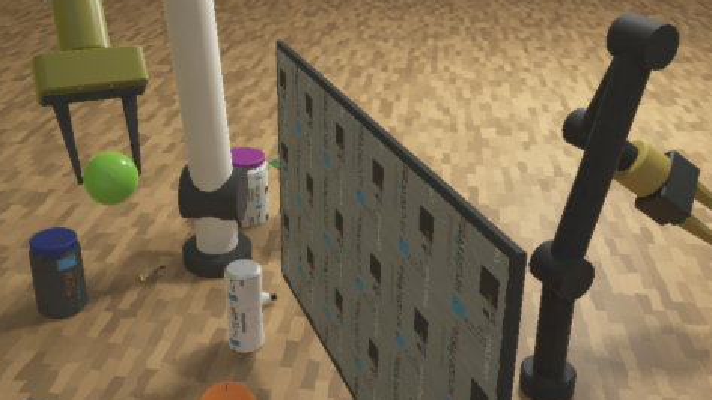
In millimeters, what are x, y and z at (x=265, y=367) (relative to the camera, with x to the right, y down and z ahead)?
(-131, 241, 1177)

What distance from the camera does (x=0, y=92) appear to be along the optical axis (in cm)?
222.5

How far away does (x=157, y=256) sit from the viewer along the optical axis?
1448 millimetres

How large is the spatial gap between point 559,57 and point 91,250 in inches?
67.24

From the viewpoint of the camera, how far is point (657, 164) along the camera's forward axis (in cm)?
114.6

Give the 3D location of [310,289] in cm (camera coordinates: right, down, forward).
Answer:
(-5.9, 11.5, 104.8)

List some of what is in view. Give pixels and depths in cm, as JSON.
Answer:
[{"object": "jar", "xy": [57, 272], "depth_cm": 123.3}, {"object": "can", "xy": [244, 306], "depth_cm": 116.3}]

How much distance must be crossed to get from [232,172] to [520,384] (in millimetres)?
568

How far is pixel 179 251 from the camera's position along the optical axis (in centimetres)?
146.3

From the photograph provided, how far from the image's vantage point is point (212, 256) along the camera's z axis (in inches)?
54.45

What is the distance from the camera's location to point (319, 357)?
3.939 feet

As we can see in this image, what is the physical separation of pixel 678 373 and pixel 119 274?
2.972 ft

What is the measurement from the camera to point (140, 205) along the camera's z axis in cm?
162.5

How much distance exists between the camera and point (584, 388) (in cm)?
114.8
